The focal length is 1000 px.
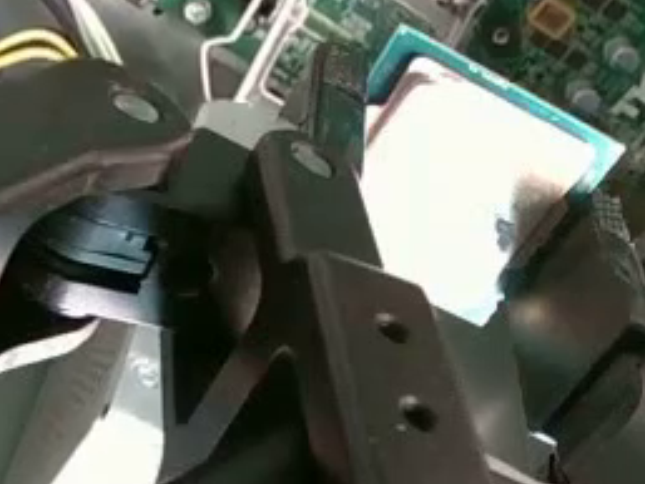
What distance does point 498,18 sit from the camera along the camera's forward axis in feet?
0.94

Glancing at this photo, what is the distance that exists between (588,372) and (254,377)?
53 mm

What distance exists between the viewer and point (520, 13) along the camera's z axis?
284mm

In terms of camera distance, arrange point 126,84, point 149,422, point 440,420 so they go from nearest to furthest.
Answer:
1. point 440,420
2. point 126,84
3. point 149,422

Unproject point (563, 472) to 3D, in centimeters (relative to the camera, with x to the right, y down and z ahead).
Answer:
(3.1, 3.0, 12.5)

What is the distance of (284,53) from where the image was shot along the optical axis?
0.970 ft

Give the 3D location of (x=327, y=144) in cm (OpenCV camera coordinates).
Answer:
(0.1, -1.2, 12.3)

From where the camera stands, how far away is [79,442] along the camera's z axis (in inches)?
7.59

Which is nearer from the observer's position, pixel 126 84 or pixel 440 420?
pixel 440 420

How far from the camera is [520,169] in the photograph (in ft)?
0.47

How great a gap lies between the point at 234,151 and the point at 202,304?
0.066ft

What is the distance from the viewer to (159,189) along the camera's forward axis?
0.11m

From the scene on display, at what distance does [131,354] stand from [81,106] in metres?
0.10

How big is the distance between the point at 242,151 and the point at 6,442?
0.20 m

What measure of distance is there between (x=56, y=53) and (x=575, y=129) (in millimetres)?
172

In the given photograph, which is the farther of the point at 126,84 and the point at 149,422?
the point at 149,422

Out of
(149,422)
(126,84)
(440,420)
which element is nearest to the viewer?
(440,420)

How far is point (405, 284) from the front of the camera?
96 millimetres

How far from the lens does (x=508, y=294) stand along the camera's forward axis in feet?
0.51

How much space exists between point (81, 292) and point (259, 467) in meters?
0.04

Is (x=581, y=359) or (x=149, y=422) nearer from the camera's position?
(x=581, y=359)

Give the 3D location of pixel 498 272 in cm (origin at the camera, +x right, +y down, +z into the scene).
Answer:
(2.8, 0.5, 15.4)

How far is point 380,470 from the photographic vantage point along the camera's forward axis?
0.07 meters
